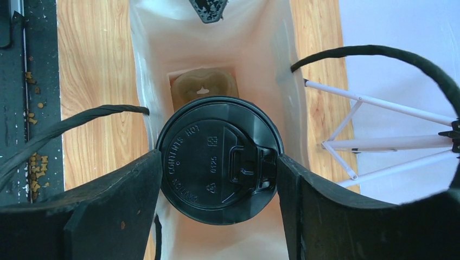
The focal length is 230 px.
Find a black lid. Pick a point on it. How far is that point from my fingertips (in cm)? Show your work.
Where the fingertips would meet: at (218, 156), depth ≈ 14.9 cm
Black lid: at (219, 144), depth ≈ 14.8 cm
Forward = object depth - fingertip depth = 14.8 - 14.9 = -0.1 cm
Right of the fingertips ≈ 0.1 cm
Down from the fingertips ≈ -0.8 cm
Total distance = √(forward² + right² + down²) = √((-0.1)² + 0.1² + (-0.8)²) = 0.8 cm
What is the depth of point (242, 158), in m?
0.148
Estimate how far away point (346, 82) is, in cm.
69.1
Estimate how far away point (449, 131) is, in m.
0.350
